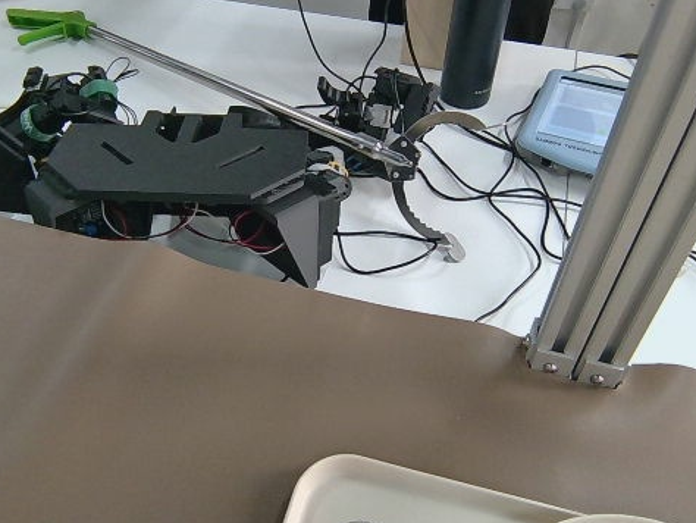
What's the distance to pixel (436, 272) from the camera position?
Around 0.717 meters

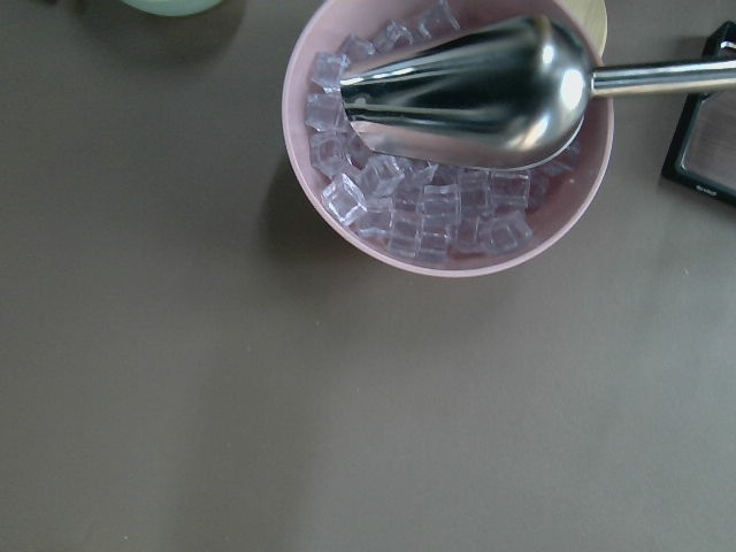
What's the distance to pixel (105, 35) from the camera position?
Around 0.412 meters

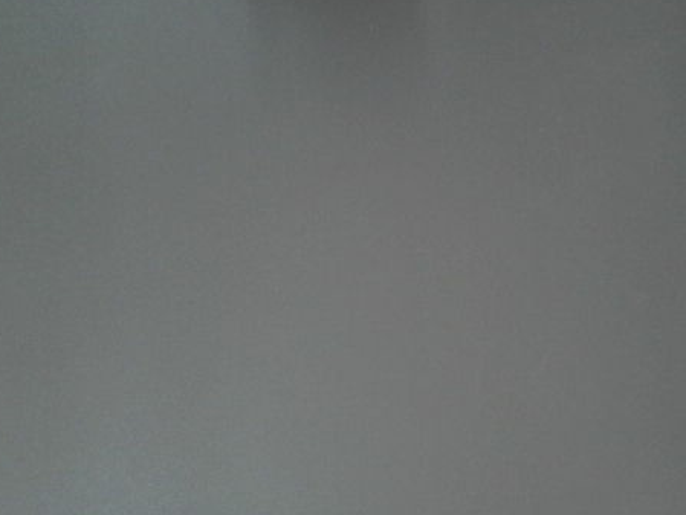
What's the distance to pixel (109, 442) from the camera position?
Around 0.398 meters

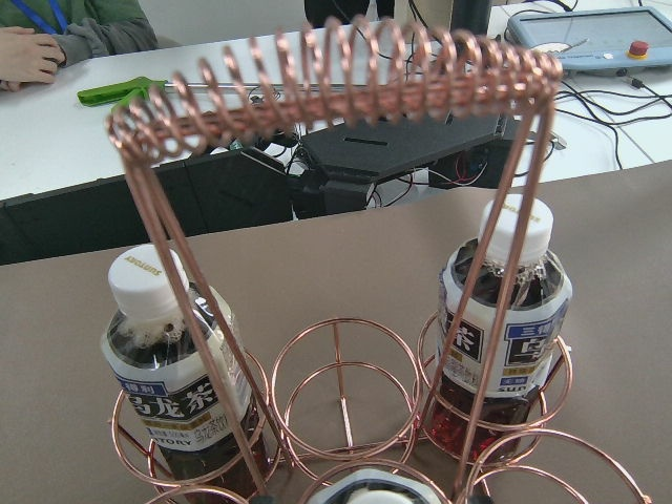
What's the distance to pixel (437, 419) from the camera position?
Around 0.322 meters

